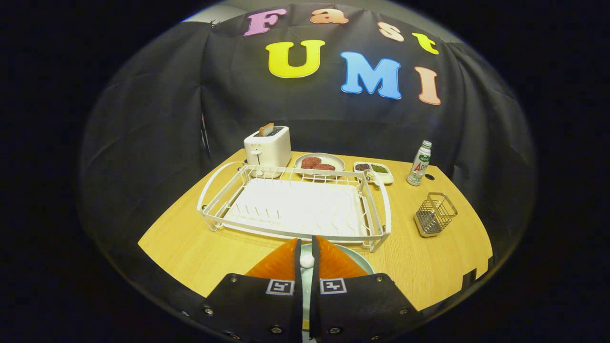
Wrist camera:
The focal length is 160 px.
<question>Can you tell me which is farther away, the table at (190,247) or the spot at pixel (291,182)? Use a full sentence.</question>
<answer>For the table at (190,247) versus the spot at pixel (291,182), the deeper object is the spot at pixel (291,182).</answer>
<question>I'm wondering how far the spot at pixel (305,83) is from the table at (190,247). Use a full sentence.</question>
<answer>Taking depth into account, the table at (190,247) and the spot at pixel (305,83) are 91.6cm apart.</answer>
<question>Checking: how far is the spot at pixel (305,83) from my camera right now? Use a full sentence.</question>
<answer>The depth at the spot at pixel (305,83) is 68.0cm.</answer>
<question>Calculate the distance from the spot at pixel (291,182) to the spot at pixel (390,264). Use a full sentence.</question>
<answer>distance from the spot at pixel (291,182) to the spot at pixel (390,264) is roughly 40.3cm</answer>
<question>Find the distance between the spot at pixel (353,197) and the camera. Use a full sentence.</question>
<answer>The picture puts the spot at pixel (353,197) at a depth of 45.4cm.</answer>
<question>Can you estimate how far the spot at pixel (363,93) is from the spot at pixel (353,197)? Use a full sentence.</question>
<answer>A straight line from the spot at pixel (353,197) to the spot at pixel (363,93) would be 65.1cm long.</answer>
